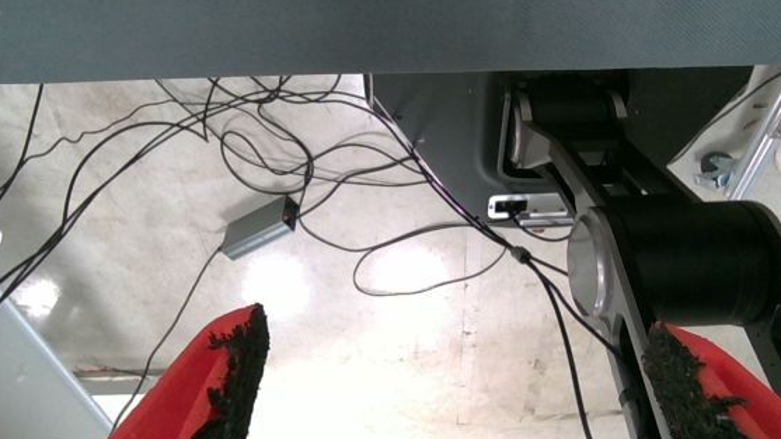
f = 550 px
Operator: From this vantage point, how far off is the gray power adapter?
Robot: 138.1 cm
